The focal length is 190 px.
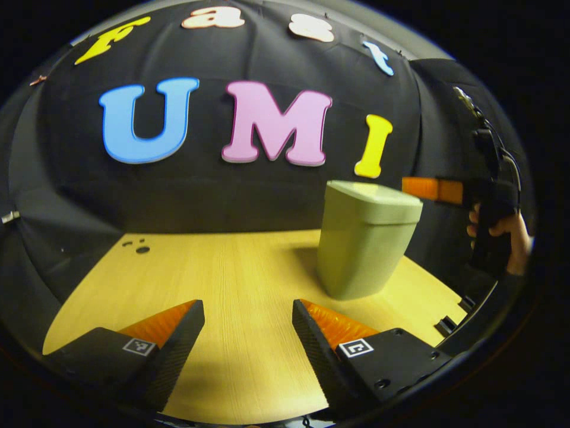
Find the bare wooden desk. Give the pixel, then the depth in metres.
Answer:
(238, 267), 0.516 metres

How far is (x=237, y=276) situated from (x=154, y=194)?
409 millimetres

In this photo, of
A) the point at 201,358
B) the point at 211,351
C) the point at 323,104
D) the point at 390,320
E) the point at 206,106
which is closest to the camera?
the point at 201,358

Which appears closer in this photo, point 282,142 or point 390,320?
point 390,320

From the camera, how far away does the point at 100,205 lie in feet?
1.447

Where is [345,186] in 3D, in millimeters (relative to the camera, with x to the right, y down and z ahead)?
(133, -68, 400)

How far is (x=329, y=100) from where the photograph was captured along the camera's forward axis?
1.831 feet

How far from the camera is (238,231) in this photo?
707 millimetres

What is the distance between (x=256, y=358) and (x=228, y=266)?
12.72 inches

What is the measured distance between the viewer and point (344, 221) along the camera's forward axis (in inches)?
15.45

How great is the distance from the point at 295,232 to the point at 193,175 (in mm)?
476

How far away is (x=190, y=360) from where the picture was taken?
0.665ft

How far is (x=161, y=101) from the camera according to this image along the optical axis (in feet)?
1.271

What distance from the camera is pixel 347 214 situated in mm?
377

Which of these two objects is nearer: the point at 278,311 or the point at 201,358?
the point at 201,358

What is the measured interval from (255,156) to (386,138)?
23.16 inches

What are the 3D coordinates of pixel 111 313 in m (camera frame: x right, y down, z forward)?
(-0.367, 0.253, 0.227)

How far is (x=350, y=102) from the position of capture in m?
0.577
